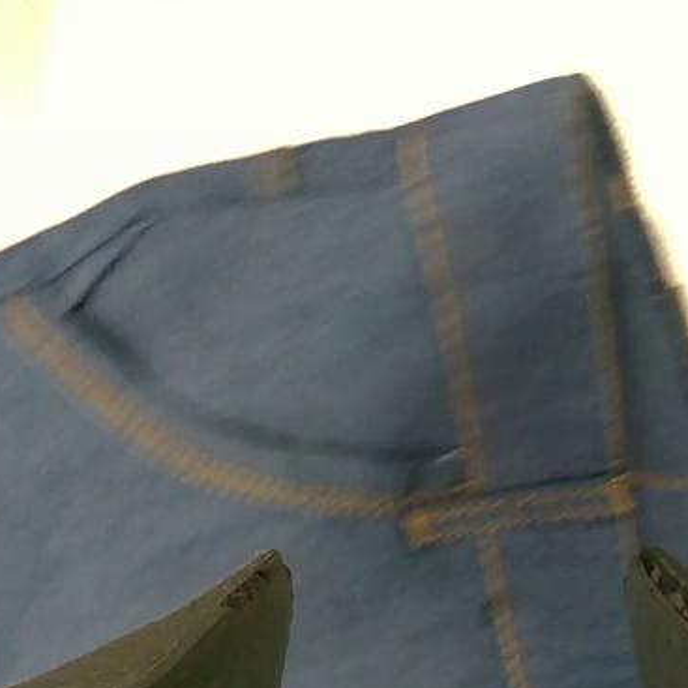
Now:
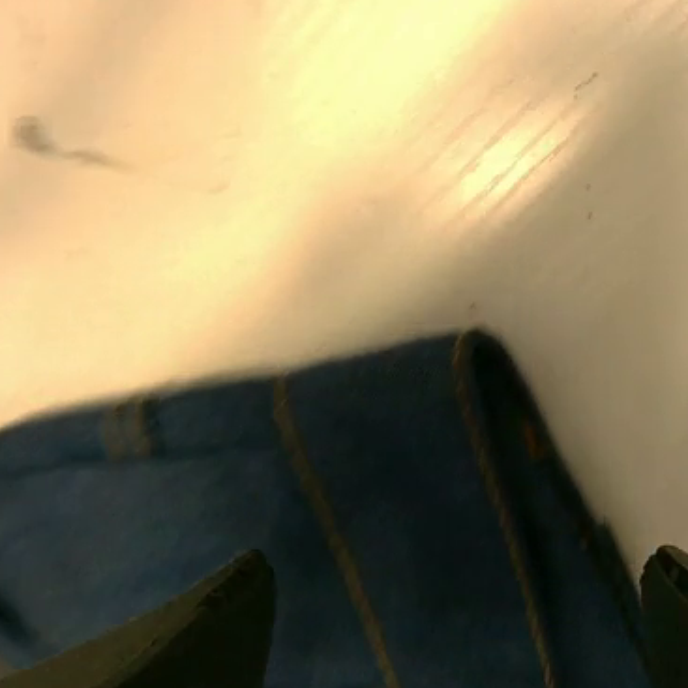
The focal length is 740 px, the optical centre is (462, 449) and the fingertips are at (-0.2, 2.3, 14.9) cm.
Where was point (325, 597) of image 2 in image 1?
[419, 349]
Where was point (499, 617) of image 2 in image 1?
[580, 365]
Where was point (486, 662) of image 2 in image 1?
[561, 415]
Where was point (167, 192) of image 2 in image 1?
out of view
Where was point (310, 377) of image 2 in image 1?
[433, 123]
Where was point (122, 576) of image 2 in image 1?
[244, 317]
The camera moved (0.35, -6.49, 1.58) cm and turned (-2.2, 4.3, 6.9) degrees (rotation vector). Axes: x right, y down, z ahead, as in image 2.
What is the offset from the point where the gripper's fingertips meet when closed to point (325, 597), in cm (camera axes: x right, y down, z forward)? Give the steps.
Match in image 1: (419, 349)
Lens distortion: small
With the camera's turn undone = (419, 349) rotated by (2.2, -4.3, -6.9) degrees = (349, 328)
Shift in y = 328 - 597 = -269 px
Pixels from centre = 328 - 449 = -121 px
Depth = (focal length * move down - pixels from centre * move ahead) / shift = (740 * (-6.49) - (-121) * 1.58) / (-269) = (-4802.6 - (-191.18)) / (-269) = -4611.42 / (-269) = 17.1 cm
Right of the camera = (x - centre x) * depth / focal length = (325 - 462) * 17.1 / 740 = -3.2 cm
Down from the camera = (y - centre y) * depth / focal length = (597 - 449) * 17.1 / 740 = 3.4 cm
Offset = (right, down, depth) - fingertips = (-3.2, 3.4, 17.1) - (-0.2, 2.3, 14.9) = (-3.0, 1.1, 2.2) cm
Between the fingers? no
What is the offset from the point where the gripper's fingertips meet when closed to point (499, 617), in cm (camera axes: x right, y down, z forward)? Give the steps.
Match in image 1: (580, 365)
Lens distortion: small
With the camera's turn undone = (580, 365) rotated by (2.2, -4.3, -6.9) degrees = (512, 327)
Shift in y = 327 - 617 = -290 px
Pixels from centre = 327 - 449 = -122 px
Depth = (focal length * move down - pixels from centre * move ahead) / shift = (740 * (-6.49) - (-122) * 1.58) / (-290) = (-4802.6 - (-192.76)) / (-290) = -4609.84 / (-290) = 15.9 cm
Right of the camera = (x - centre x) * depth / focal length = (499 - 462) * 15.9 / 740 = 0.8 cm
Down from the camera = (y - centre y) * depth / focal length = (617 - 449) * 15.9 / 740 = 3.6 cm
Offset = (right, down, depth) - fingertips = (0.8, 3.6, 15.9) - (-0.2, 2.3, 14.9) = (1.0, 1.3, 1.0) cm
Between the fingers? maybe
